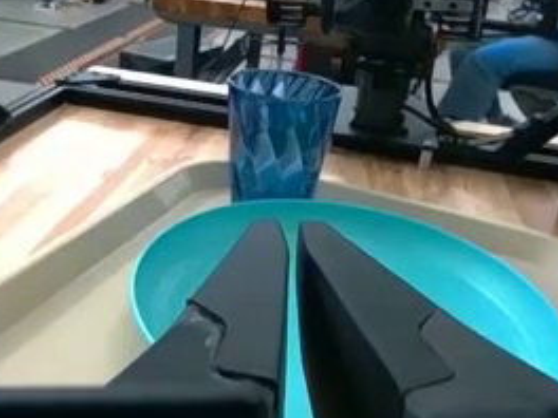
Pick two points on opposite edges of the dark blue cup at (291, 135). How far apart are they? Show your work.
Actual size ≈ 7.7 cm
Edges: (231, 135), (330, 135)
Apparent size = 330 - 231 = 99 px
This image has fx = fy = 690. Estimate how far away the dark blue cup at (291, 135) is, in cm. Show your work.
Distance = focal length · actual size / apparent size = 690 · 7.7 / 99 = 53.7 cm
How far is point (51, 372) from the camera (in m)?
0.354
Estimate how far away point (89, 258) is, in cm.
45.6
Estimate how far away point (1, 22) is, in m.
4.464
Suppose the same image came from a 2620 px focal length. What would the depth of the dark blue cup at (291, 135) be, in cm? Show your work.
Distance = focal length · actual size / apparent size = 2620 · 7.7 / 99 = 203.8 cm
